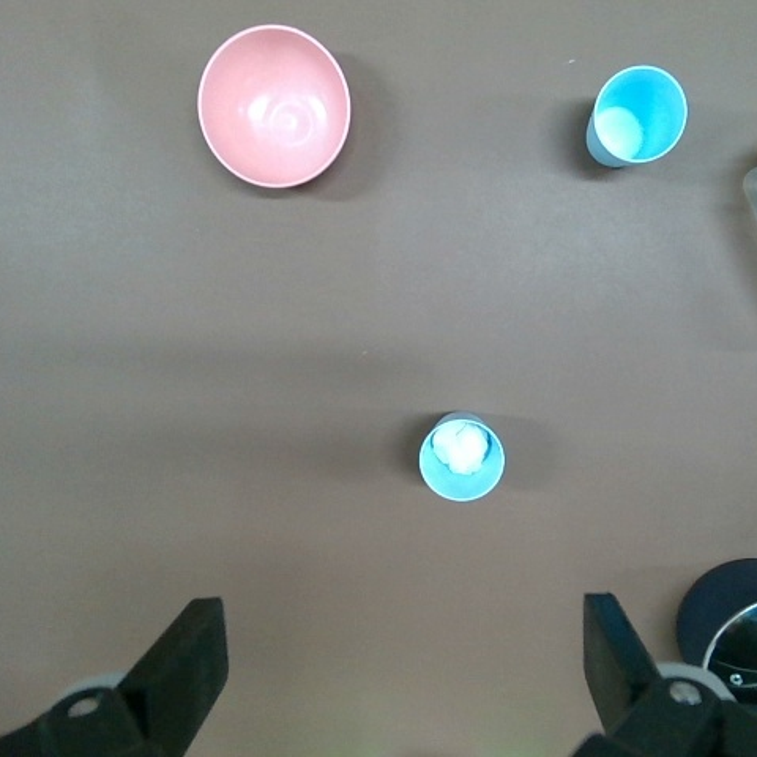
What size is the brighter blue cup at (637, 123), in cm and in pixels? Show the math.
True size ≈ 8.3 cm
Opposite edges: (637, 67), (637, 164)
Size in pixels = 164 - 67 = 97 px
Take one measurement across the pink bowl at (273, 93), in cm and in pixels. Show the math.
True size ≈ 13.4 cm
Opposite edges: (197, 106), (349, 106)
Size in pixels = 349 - 197 = 152 px
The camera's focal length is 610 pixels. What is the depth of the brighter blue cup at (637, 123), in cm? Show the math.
Depth = focal length × true size / size in pixels = 610 × 8.3 / 97 = 52.2 cm
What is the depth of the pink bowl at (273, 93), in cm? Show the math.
Depth = focal length × true size / size in pixels = 610 × 13.4 / 152 = 53.8 cm
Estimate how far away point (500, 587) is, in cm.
66.0
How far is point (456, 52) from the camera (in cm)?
56.3
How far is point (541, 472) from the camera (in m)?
0.636
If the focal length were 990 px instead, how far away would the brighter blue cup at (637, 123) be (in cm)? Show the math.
Depth = focal length × true size / size in pixels = 990 × 8.3 / 97 = 84.7 cm
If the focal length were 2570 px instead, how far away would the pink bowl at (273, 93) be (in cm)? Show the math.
Depth = focal length × true size / size in pixels = 2570 × 13.4 / 152 = 226.6 cm
